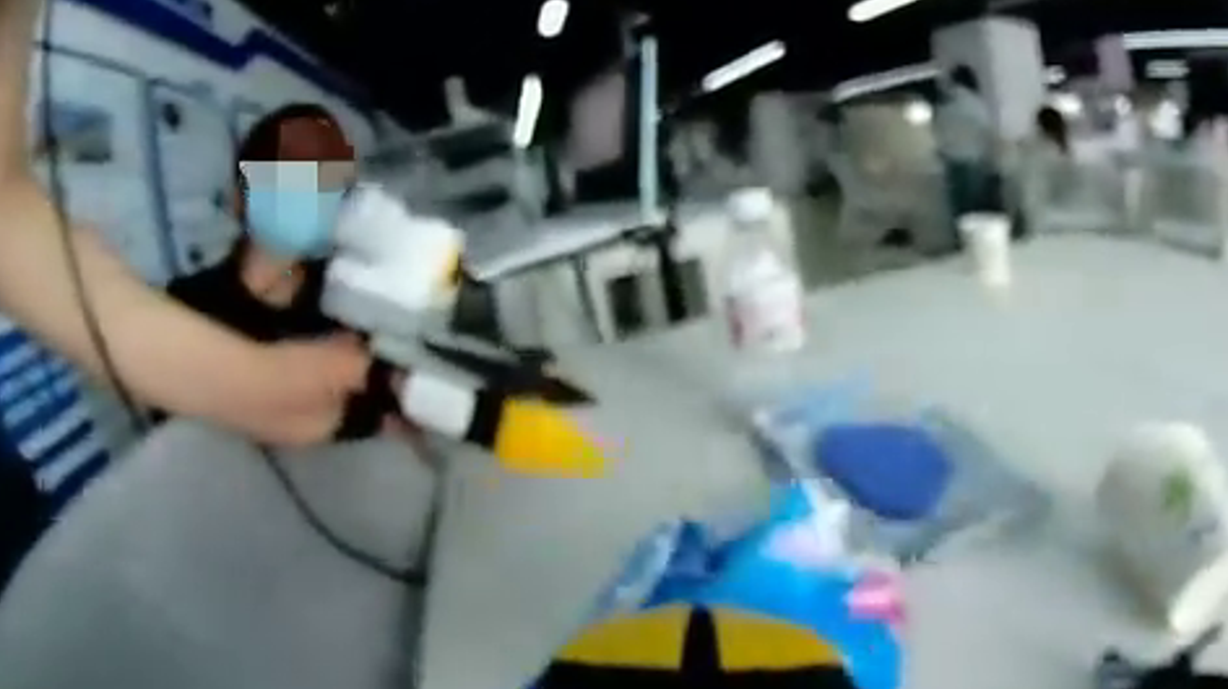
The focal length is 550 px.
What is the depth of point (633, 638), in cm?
9.4
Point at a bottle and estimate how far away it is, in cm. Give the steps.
Position in the image: (760, 274)
Endpoints: (756, 187), (765, 356)
Size in the image = √((765 − 756)² + (356 − 187)²) = 169 px
True size ≈ 12.5 cm
Depth = focal length × true size ÷ size in the image = 550 × 12.5 ÷ 169 = 40.7 cm
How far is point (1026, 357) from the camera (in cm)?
45.6
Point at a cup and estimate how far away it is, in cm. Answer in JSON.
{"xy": [987, 235], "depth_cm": 69.3}
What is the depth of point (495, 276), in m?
0.63
